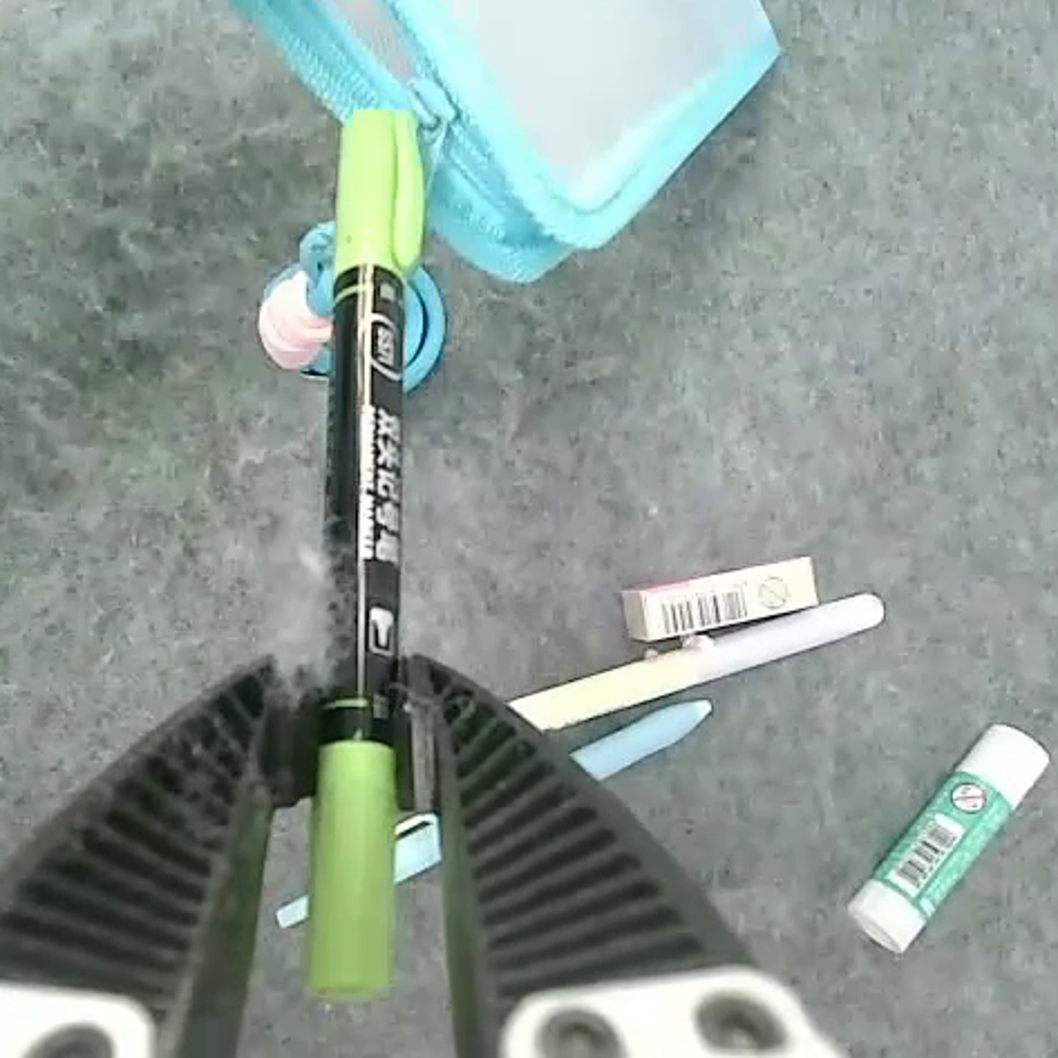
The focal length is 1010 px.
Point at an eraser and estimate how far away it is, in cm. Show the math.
Location: (719, 600)
Edge pixels: (625, 619), (814, 583)
Apparent size = sqrt((814 - 625)^2 + (619 - 583)^2) = 192 px
Physical size ≈ 6.3 cm
Distance from the camera = focal length * physical size / apparent size = 1010 * 6.3 / 192 = 33.1 cm
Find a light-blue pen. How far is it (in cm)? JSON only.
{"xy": [631, 743], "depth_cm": 31.0}
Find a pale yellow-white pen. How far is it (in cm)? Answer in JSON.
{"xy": [698, 663], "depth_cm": 31.6}
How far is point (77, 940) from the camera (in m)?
0.08
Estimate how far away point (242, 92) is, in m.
0.30
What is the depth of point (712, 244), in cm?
33.4
